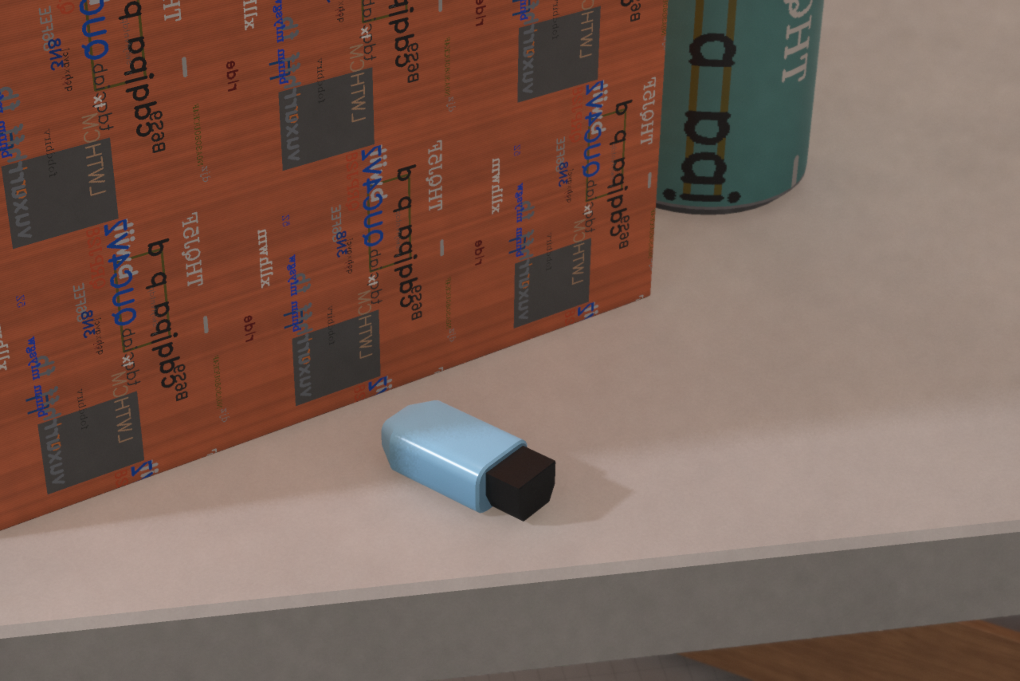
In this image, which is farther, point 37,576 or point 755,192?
point 755,192

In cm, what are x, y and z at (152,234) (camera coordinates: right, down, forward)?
(-8.0, -2.4, 44.5)

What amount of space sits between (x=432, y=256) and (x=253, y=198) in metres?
0.057

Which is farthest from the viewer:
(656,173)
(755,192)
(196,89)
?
(755,192)

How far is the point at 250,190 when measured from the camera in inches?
17.92

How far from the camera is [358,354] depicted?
0.498 m

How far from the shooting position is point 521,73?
0.486 metres

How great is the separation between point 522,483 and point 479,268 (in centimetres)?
7.3

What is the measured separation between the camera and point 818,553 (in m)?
0.460

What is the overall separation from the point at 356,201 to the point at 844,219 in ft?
0.586

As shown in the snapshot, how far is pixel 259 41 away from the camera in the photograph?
1.437 ft

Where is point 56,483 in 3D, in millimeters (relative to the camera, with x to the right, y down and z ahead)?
(-106, 33, 462)

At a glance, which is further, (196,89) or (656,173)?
(656,173)

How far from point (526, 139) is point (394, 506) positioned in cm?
9.9

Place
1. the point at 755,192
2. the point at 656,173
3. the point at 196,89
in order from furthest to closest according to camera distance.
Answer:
1. the point at 755,192
2. the point at 656,173
3. the point at 196,89

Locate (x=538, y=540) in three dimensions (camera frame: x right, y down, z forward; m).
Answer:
(0.007, 0.046, 0.459)

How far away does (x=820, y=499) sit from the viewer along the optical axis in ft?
1.555

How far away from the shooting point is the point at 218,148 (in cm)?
44.5

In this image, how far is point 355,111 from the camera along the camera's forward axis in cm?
46.2

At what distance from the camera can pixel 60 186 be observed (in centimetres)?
42.6

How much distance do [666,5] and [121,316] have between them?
160mm

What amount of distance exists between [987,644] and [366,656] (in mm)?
1173
